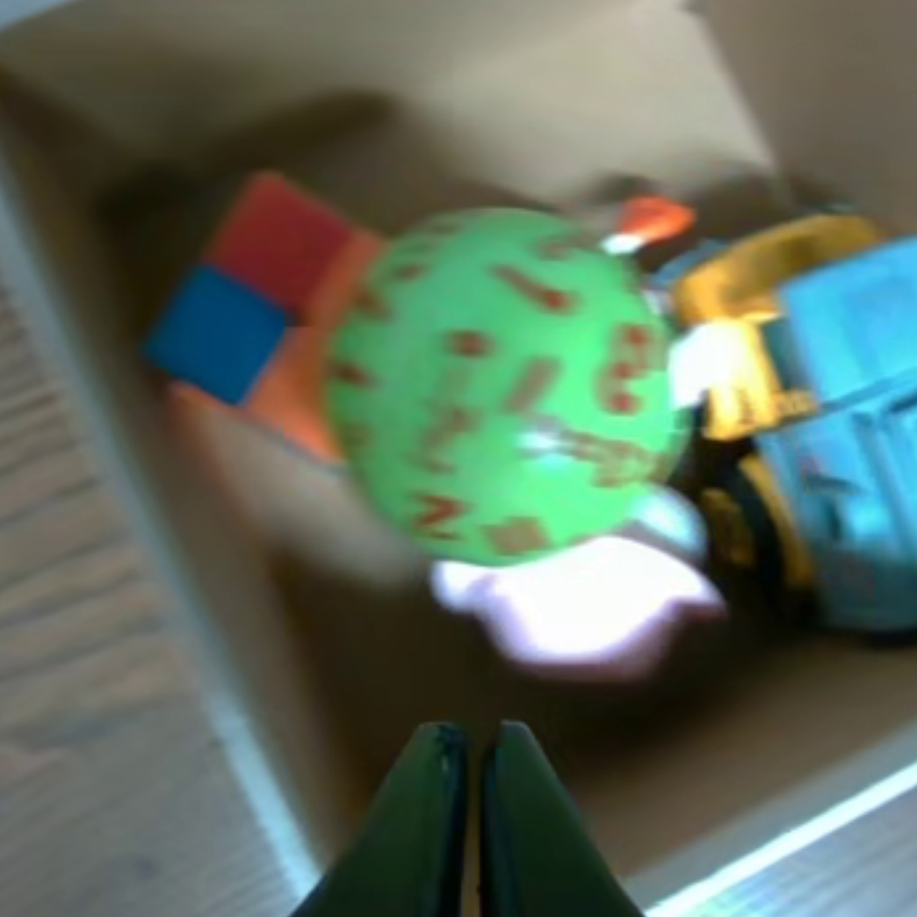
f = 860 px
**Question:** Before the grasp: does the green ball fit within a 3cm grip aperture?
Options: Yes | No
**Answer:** No

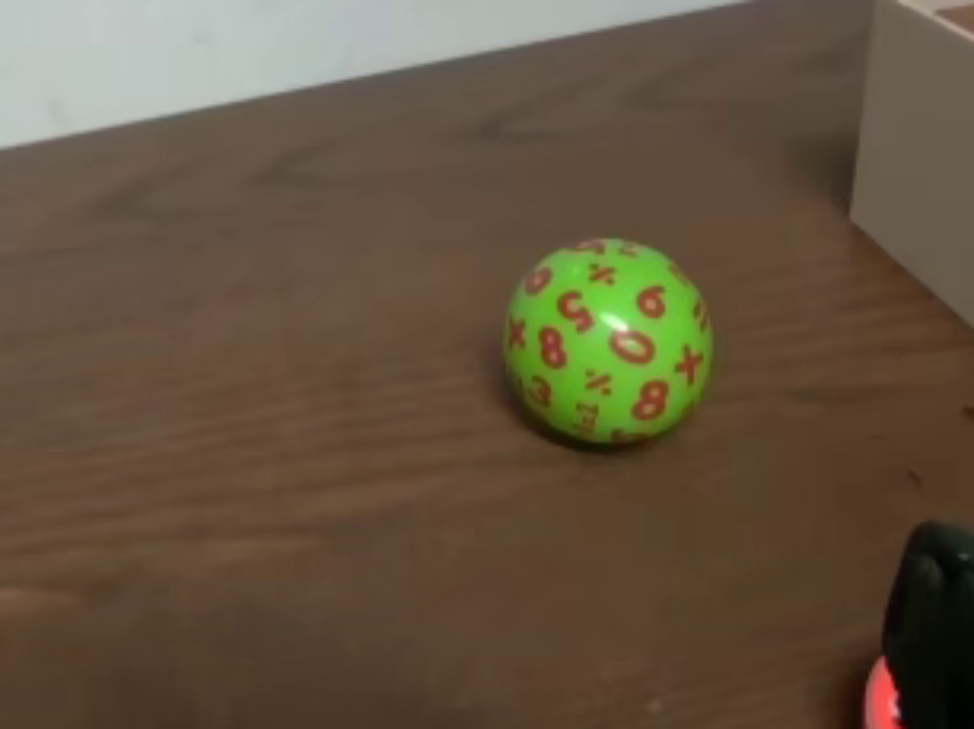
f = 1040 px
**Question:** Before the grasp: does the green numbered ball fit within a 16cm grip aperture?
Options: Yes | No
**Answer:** Yes

